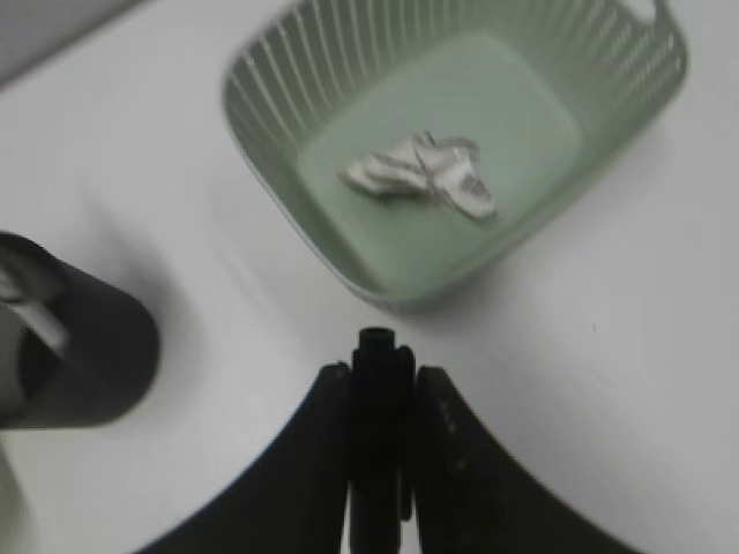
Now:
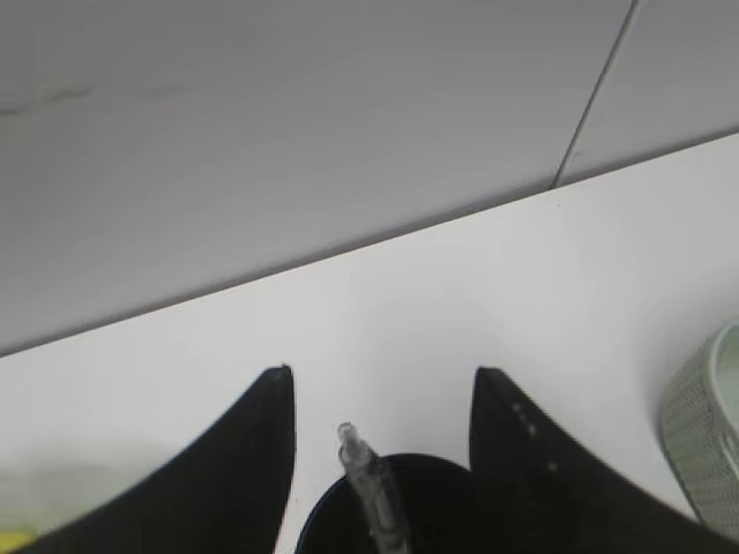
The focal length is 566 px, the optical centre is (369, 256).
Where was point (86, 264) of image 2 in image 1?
out of view
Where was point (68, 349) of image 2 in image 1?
out of view
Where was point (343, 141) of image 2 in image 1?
out of view
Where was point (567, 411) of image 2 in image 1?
[216, 188]
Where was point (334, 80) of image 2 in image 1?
out of view
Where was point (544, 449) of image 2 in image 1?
on the gripper
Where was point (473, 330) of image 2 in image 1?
[129, 141]
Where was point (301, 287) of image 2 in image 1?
out of view
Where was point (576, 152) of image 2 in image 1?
out of view
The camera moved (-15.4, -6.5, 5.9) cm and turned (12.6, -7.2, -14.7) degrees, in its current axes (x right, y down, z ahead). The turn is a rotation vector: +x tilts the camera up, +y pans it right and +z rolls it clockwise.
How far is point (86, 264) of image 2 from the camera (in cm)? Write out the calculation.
In image 1: out of view, so can't triangulate
Depth by eye ≈ 28.9 cm
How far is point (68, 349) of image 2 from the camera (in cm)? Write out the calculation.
In image 1: out of view, so can't triangulate
Depth by eye ≈ 33.5 cm
